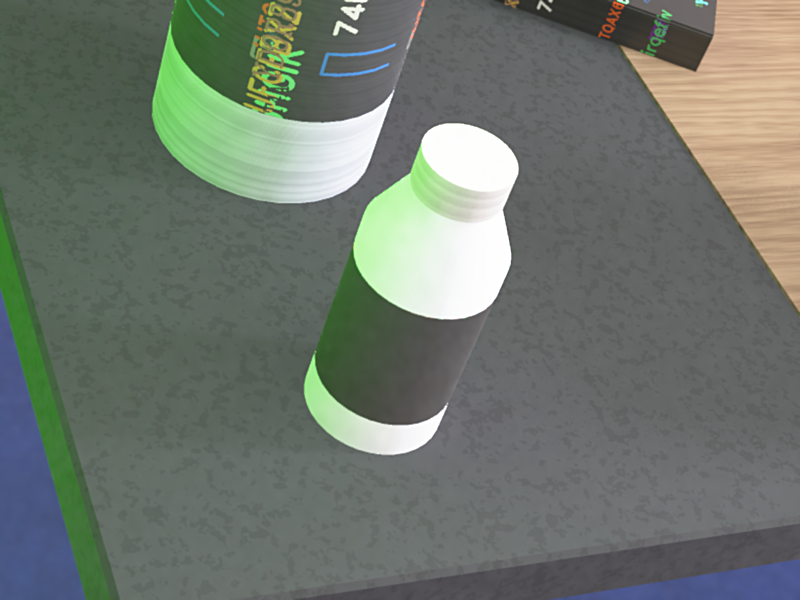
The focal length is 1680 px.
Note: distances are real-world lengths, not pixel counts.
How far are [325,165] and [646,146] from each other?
0.168m

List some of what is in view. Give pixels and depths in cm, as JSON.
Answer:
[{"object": "bottle", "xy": [414, 294], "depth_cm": 50.9}]

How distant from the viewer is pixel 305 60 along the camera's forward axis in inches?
23.13

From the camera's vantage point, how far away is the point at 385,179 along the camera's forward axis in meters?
0.662

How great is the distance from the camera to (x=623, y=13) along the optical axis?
30.07 inches

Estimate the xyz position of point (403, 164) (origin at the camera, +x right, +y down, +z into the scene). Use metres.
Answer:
(0.001, -0.054, 0.671)

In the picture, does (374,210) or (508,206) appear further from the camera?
(508,206)

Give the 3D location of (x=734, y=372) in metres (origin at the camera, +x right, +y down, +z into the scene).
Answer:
(0.127, 0.027, 0.638)

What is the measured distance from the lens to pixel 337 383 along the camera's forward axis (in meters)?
0.546

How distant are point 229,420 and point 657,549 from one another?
5.95 inches

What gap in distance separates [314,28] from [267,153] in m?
0.058

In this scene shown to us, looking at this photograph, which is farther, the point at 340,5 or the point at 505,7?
the point at 505,7

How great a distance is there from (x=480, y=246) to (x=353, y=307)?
4.8 cm

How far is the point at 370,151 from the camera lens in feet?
2.137

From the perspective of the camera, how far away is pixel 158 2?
2.303 feet

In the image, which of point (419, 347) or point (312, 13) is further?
point (312, 13)

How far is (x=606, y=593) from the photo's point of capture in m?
1.689

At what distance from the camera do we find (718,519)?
1.907 ft
